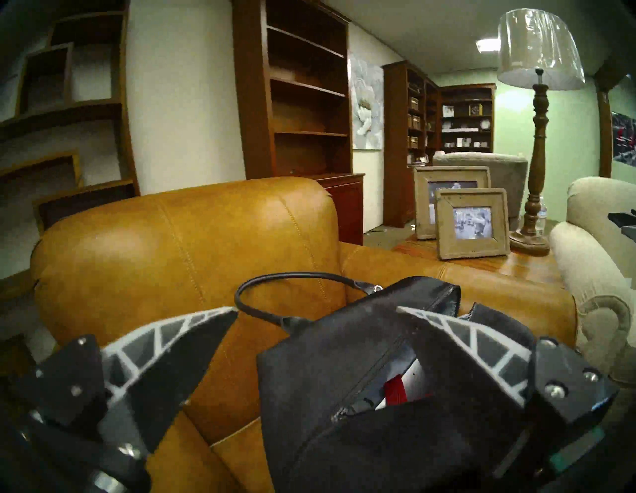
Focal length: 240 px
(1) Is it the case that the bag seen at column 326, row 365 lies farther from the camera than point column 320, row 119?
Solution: no
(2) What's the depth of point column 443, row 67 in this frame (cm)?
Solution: approx. 352.5 cm
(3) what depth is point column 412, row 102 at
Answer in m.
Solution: approx. 3.119 m
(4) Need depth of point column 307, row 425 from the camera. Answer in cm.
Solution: approx. 18.0 cm
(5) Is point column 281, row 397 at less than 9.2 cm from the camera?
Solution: no
